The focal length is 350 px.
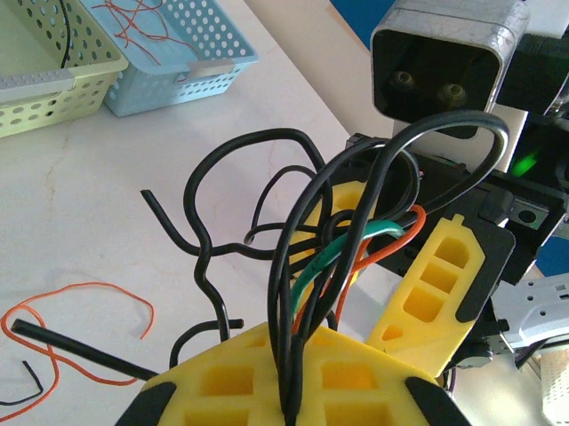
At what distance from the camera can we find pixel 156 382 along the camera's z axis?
0.06m

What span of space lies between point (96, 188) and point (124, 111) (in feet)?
0.33

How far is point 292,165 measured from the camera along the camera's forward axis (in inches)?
21.52

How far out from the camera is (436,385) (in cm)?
6.2

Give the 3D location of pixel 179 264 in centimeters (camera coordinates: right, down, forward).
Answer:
(-10.6, 5.2, 35.1)

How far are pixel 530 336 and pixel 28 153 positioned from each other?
52.6 centimetres

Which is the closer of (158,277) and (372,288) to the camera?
(158,277)

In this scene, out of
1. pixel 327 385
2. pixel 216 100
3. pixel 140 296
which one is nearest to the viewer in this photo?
pixel 327 385

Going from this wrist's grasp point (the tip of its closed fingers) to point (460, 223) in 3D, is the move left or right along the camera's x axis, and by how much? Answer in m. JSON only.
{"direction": "right", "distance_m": 0.063}

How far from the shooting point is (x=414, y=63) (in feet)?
0.38

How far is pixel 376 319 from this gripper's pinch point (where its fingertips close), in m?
0.44

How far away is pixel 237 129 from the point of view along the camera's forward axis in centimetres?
51.3

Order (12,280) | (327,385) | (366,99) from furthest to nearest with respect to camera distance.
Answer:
(366,99), (12,280), (327,385)

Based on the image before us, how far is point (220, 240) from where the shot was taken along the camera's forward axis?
1.300 feet

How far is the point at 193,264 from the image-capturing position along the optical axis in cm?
36.0

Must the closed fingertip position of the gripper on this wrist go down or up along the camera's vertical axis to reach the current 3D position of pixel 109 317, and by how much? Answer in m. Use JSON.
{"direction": "down", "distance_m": 0.053}

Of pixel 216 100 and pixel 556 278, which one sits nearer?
pixel 556 278

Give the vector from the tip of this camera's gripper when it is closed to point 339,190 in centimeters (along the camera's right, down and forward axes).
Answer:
(2.2, -4.4, 5.6)

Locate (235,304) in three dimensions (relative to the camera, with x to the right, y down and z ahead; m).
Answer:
(-0.052, 0.097, 0.367)

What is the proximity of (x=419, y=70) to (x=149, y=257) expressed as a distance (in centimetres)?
29.5

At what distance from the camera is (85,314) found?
10.99 inches

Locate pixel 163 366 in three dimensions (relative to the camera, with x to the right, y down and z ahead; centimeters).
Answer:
(-10.4, 13.2, 29.5)

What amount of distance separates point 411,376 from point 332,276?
1.03 inches

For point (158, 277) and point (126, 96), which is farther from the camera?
point (126, 96)

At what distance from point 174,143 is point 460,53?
37.3 cm

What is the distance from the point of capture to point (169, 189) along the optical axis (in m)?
0.39

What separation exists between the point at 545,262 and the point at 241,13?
757 millimetres
